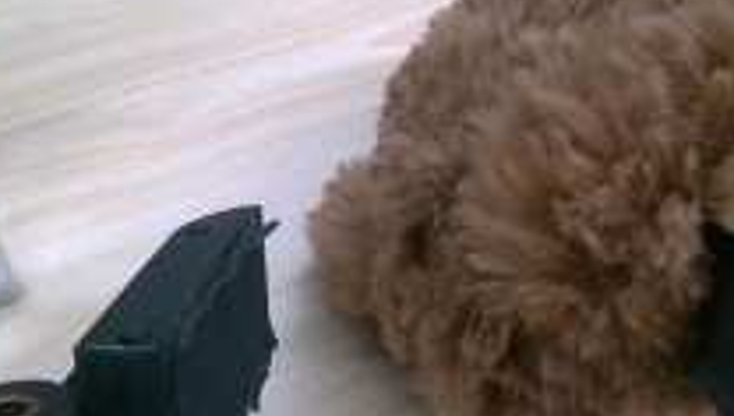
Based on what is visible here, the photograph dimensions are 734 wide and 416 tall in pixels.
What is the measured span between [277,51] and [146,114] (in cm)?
4.6

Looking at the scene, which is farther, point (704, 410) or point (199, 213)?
point (199, 213)

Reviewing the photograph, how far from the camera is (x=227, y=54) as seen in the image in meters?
0.238

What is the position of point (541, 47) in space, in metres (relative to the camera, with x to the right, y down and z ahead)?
(0.024, -0.022, 0.104)

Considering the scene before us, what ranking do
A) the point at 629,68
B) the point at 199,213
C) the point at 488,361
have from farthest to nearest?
the point at 199,213 > the point at 488,361 > the point at 629,68

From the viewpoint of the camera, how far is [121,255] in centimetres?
19.7

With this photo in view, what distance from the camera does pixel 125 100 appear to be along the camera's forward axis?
22.3 centimetres

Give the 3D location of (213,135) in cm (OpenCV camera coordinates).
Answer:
(-4.3, -2.0, 22.1)

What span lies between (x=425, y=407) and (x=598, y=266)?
0.328 feet

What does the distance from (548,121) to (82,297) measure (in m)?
0.135

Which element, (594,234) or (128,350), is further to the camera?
(594,234)

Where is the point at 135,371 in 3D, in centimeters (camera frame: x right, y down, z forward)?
(-2.1, 1.5, 7.3)

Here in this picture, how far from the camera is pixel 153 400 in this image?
0.073m

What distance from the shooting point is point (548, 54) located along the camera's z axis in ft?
0.338

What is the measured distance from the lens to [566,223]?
0.096m

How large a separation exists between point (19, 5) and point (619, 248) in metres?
0.204

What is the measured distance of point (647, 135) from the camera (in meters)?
0.093

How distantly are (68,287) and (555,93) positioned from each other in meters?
0.138

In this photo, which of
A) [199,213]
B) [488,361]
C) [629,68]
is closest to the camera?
[629,68]

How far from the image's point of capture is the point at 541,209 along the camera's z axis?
0.323 feet

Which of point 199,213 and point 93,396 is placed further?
point 199,213

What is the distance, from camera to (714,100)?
91 mm

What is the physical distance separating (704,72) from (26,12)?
204 mm
